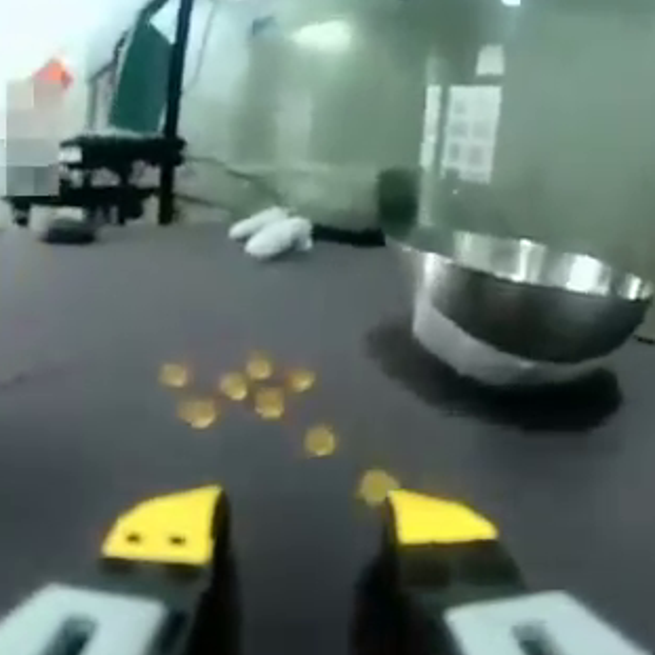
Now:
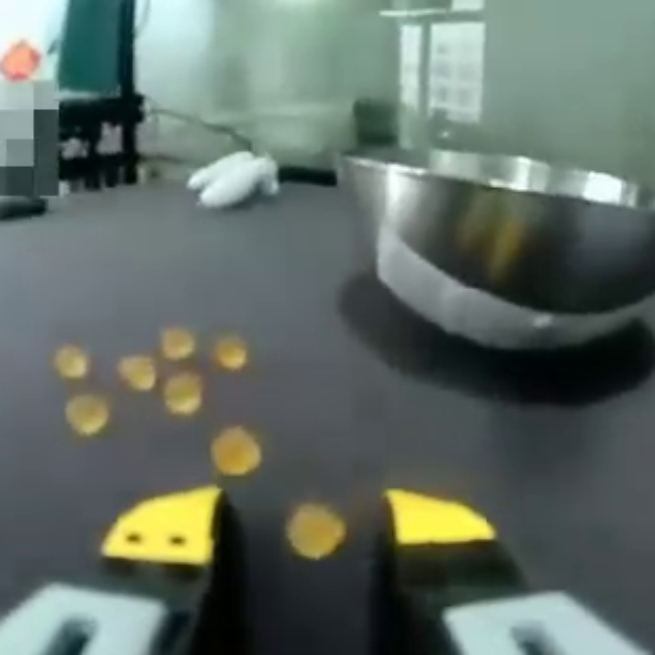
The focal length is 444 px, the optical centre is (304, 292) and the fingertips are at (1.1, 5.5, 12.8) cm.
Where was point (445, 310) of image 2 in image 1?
[459, 357]
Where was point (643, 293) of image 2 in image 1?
[604, 350]
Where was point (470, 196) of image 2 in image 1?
[482, 281]
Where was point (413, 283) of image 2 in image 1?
[438, 336]
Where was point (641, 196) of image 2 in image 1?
[613, 279]
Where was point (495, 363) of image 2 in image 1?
[492, 396]
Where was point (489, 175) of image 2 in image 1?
[498, 263]
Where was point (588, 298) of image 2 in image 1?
[562, 352]
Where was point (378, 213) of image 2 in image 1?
[416, 285]
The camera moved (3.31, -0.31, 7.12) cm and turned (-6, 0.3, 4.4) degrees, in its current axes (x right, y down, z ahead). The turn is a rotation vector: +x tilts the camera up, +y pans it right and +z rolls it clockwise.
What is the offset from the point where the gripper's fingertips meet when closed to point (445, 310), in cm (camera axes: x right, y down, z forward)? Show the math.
Match in image 1: (459, 357)
Lens distortion: too large to triangulate
Estimated depth ≈ 18.1 cm
Right of the camera ≈ 6.0 cm
Down from the camera ≈ 0.8 cm
Offset = (right, down, depth) - fingertips = (6.0, 0.8, 18.1) - (1.1, 5.5, 12.8) = (4.9, -4.7, 5.3) cm
If I closed now, would that point be between the fingertips? no
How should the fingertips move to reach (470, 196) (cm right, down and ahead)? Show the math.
Match in image 1: (482, 281)
Lens distortion: too large to triangulate
Estimated depth ≈ 13.9 cm
Right of the camera ≈ 5.6 cm
Down from the camera ≈ -3.2 cm
Offset = (right, down, depth) - fingertips = (5.6, -3.2, 13.9) - (1.1, 5.5, 12.8) = (4.5, -8.7, 1.1) cm
If I closed now, would that point be between the fingertips? no
